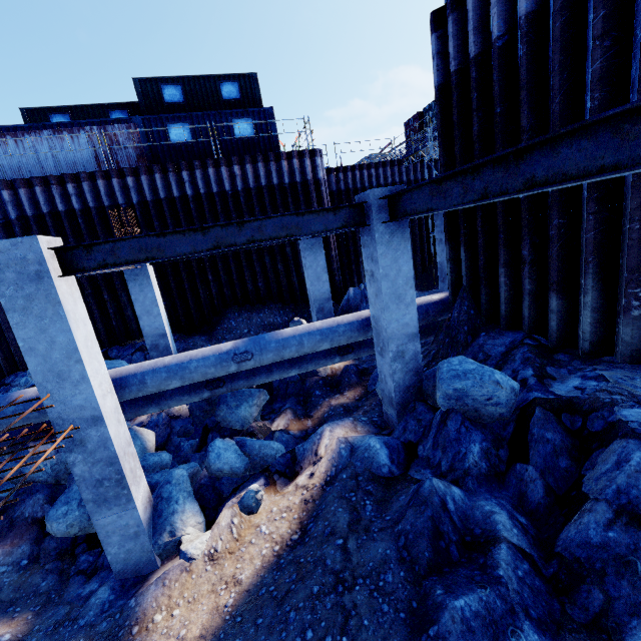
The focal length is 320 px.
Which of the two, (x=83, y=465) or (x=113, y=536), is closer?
(x=83, y=465)

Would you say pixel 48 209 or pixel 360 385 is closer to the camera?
pixel 360 385

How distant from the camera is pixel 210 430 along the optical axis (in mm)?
7848

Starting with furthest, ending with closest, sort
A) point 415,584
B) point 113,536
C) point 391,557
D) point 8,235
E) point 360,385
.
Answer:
point 8,235
point 360,385
point 113,536
point 391,557
point 415,584

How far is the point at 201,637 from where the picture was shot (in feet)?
11.8

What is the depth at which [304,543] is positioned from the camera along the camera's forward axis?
4230 mm

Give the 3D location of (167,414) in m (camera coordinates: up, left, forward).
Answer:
(-2.42, 3.94, 8.27)

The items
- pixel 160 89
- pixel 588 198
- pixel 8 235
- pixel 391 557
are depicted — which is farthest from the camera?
pixel 160 89

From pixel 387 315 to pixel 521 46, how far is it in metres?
4.36

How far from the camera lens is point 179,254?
15.0ft

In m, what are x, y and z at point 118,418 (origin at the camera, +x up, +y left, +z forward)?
(-1.50, 3.09, 4.91)

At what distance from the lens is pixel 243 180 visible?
526 inches

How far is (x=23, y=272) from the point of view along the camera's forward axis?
390cm

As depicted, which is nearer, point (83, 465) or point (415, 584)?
point (415, 584)

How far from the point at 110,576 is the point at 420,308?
7.71 m

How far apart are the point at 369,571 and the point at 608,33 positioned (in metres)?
6.61

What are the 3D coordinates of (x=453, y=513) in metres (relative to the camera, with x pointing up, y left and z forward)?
(-2.11, -1.45, 3.50)

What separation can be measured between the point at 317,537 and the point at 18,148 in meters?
18.0

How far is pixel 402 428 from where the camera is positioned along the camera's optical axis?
5.63 metres

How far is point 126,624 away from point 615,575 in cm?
550

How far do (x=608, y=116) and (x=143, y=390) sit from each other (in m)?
7.46

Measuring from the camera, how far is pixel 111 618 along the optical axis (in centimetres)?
435

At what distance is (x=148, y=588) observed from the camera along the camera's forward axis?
448 cm
